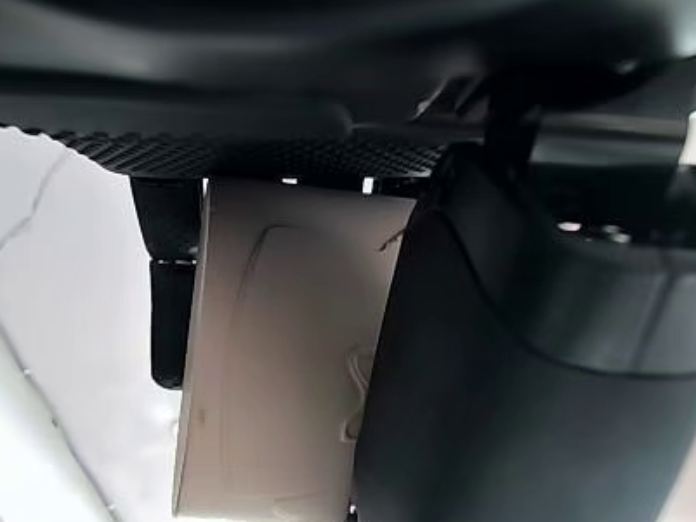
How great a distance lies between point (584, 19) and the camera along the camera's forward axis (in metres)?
0.054

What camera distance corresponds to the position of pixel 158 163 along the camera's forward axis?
88mm

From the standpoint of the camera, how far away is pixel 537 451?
0.204 feet

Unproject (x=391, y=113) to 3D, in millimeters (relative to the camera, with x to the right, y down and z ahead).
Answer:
(5, -17, 63)

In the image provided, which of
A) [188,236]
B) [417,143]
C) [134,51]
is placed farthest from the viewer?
[188,236]

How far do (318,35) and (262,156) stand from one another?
0.127 feet

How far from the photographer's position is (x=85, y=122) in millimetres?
62

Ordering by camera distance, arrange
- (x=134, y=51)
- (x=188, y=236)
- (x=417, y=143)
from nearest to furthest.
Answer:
1. (x=134, y=51)
2. (x=417, y=143)
3. (x=188, y=236)

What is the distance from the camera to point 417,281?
70mm

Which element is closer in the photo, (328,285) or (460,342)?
(460,342)

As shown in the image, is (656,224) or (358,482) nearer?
(656,224)

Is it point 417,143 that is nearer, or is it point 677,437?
point 677,437

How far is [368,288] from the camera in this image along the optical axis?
0.097 m

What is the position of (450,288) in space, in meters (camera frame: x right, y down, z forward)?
(0.012, 0.003, 0.064)

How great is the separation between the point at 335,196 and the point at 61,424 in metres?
0.589

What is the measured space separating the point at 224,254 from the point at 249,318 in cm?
1.3

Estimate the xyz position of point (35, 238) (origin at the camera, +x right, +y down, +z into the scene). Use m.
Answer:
(-0.350, -0.025, 0.564)

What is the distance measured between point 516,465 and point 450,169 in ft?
0.117

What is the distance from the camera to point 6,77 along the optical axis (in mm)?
55

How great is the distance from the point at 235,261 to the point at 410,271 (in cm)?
3.7

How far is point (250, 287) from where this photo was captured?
9.4cm

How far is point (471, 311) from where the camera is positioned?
0.062 m

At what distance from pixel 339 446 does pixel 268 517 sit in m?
0.018
